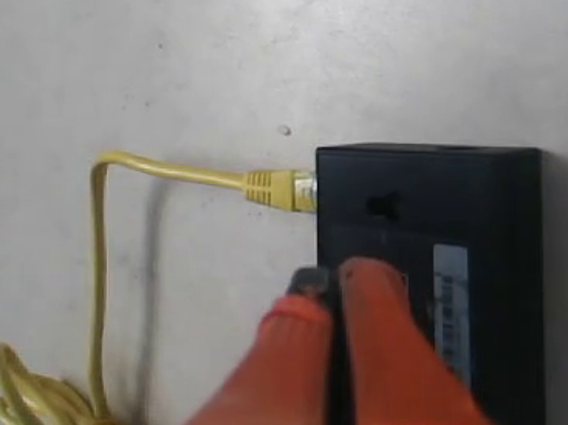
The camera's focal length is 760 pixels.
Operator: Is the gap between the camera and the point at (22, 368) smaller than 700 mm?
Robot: Yes
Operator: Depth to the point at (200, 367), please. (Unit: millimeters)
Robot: Maybe 289 mm.
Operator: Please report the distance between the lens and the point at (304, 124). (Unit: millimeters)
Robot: The camera is 236 mm from the point at (304, 124).
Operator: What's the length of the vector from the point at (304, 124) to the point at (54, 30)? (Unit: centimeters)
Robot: Best guess: 15.7 cm.
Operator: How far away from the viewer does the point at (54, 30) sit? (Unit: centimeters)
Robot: It's 33.9 cm away.
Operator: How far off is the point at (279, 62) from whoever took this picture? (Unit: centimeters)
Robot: Depth: 24.1 cm.
